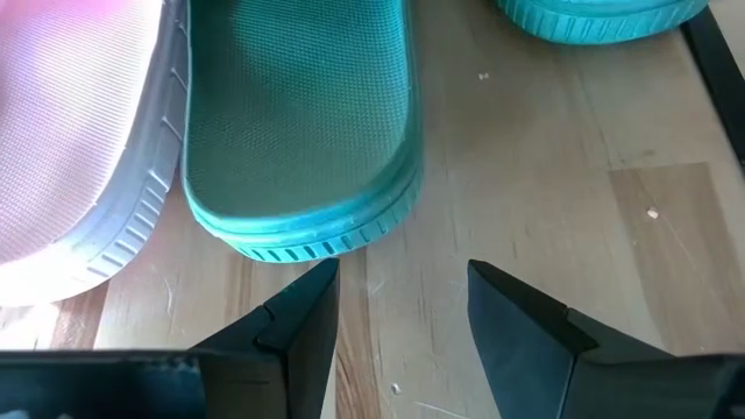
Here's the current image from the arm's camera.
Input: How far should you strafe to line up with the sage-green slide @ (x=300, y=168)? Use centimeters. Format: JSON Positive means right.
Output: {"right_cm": -3.3}
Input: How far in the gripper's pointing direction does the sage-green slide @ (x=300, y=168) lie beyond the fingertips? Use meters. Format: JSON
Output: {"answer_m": 0.015}
